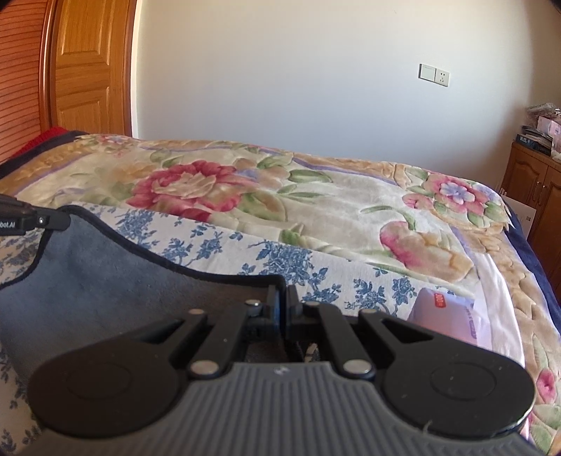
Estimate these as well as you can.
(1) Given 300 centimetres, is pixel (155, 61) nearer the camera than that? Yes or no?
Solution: yes
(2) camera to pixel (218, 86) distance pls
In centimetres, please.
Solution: around 134.2 centimetres
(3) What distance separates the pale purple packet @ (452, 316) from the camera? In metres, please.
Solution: around 0.147 metres
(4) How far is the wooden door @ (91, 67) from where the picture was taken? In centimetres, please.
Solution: around 102.8 centimetres
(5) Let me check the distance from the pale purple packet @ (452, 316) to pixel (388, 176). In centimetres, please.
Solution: around 49.8 centimetres
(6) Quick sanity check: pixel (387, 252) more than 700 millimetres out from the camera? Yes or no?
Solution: no
